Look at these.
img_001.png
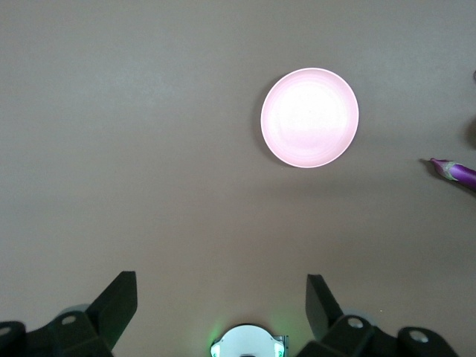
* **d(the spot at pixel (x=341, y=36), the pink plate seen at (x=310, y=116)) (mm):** 165
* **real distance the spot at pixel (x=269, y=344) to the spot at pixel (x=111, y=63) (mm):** 746
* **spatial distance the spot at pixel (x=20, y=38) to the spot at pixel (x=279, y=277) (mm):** 755
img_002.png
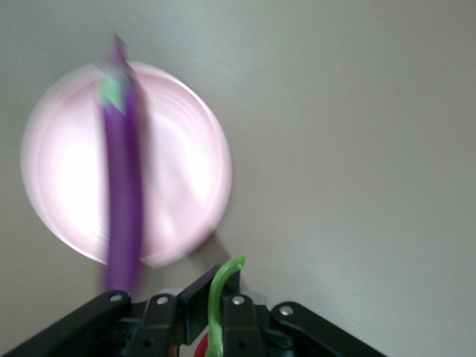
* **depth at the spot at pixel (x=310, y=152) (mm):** 309
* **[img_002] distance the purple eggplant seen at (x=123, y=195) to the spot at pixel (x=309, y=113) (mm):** 202
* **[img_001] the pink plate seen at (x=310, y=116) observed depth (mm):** 598
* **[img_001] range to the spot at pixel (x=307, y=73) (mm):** 568
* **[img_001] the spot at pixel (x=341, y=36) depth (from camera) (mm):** 568
